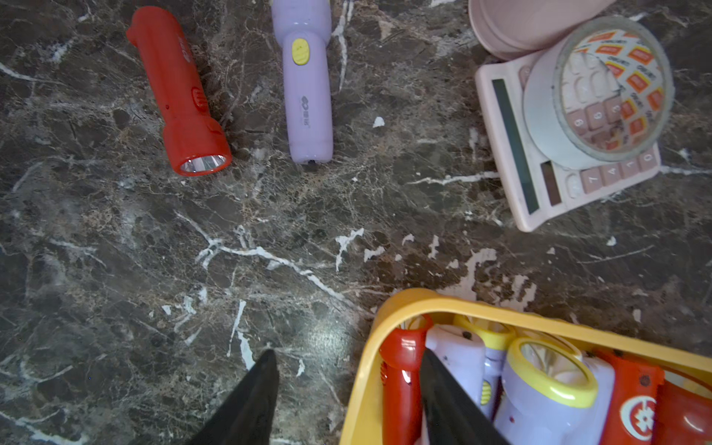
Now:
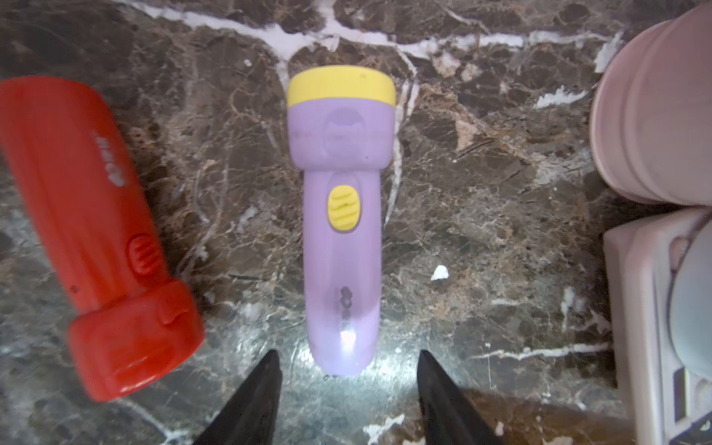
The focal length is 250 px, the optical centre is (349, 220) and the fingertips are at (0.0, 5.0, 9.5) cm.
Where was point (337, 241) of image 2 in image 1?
[298, 71]
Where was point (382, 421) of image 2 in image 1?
[348, 233]
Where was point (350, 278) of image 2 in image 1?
[307, 92]
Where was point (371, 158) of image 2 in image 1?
[312, 21]
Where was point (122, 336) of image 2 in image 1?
[190, 132]
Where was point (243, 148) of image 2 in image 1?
[252, 51]
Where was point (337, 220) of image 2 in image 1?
[296, 57]
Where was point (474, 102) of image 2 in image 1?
[389, 8]
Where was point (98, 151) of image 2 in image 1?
[178, 43]
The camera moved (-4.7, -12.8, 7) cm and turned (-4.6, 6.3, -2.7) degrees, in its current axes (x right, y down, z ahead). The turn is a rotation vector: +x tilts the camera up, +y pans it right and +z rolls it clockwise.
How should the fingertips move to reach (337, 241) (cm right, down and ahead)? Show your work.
In image 1: (298, 71)
Lens distortion: small, but non-square pixels can throw off triangulation
Depth by eye ≈ 10.1 cm
Right of the camera = (x - centre x) * depth / focal length = (337 - 349) * 10.1 / 250 = -0.5 cm
Down from the camera = (y - centre y) * depth / focal length = (241 - 220) * 10.1 / 250 = 0.8 cm
From the fingertips = (right, down, depth) - fingertips = (-0.5, 0.8, 10.1) - (0.0, 5.0, 9.5) = (-0.5, -4.2, 0.6) cm
Between the fingers? no
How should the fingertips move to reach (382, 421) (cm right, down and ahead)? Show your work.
In image 1: (348, 233)
Lens distortion: small
With the camera's turn undone = (348, 233) rotated by (4.6, -6.3, 2.7) degrees = (320, 212)
Shift in y = 212 - 421 = -209 px
Pixels from centre = 212 - 220 = -8 px
Depth = (focal length * move down - pixels from centre * move ahead) / shift = (250 * (-12.8) - (-8) * 7) / (-209) = (-3200 - (-56)) / (-209) = -3144 / (-209) = 15.0 cm
Right of the camera ≈ 2.0 cm
Down from the camera ≈ 11.3 cm
From the fingertips = (right, down, depth) - fingertips = (2.0, 11.3, 15.0) - (0.0, 5.0, 9.5) = (2.0, 6.3, 5.5) cm
Between the fingers? no
